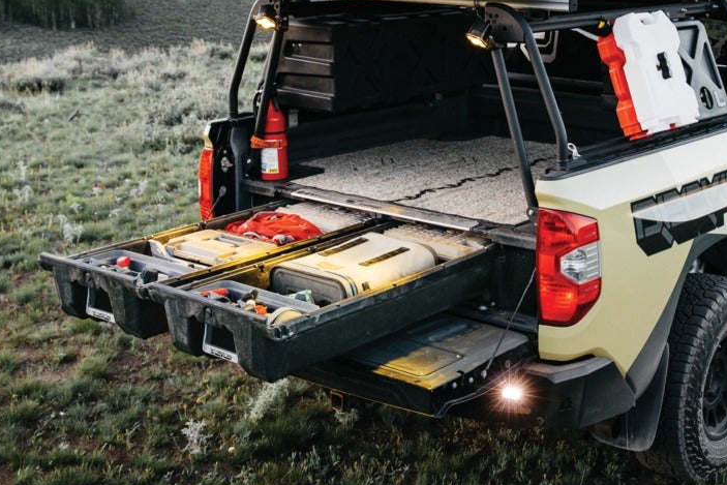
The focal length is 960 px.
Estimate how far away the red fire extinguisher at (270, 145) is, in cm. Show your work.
Edge pixels: (271, 100), (274, 181)
Real size ≈ 39.3 cm
Size in pixels = √((274 - 271)² + (181 - 100)²) = 81 px
Depth = focal length × real size / size in pixels = 960 × 39.3 / 81 = 465.8 cm
